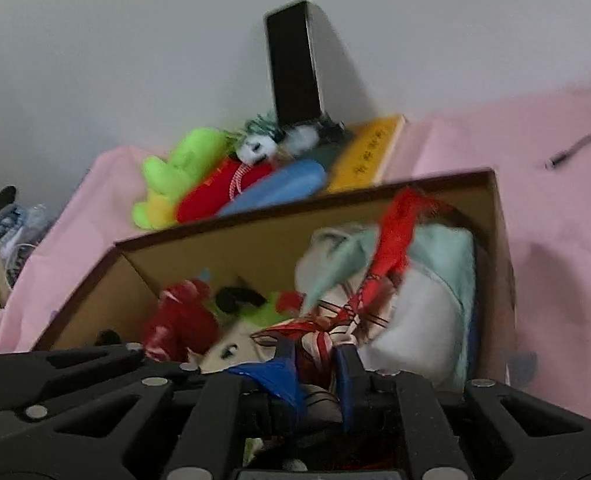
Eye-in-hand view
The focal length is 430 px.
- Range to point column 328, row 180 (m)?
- 0.507 m.
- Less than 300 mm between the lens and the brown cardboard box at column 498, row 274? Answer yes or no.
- Yes.
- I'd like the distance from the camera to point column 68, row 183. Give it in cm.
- 99.3 cm.
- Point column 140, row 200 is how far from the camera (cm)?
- 72.7 cm.
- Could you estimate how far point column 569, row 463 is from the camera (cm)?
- 5.1 cm.
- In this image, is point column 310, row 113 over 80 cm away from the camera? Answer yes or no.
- No.
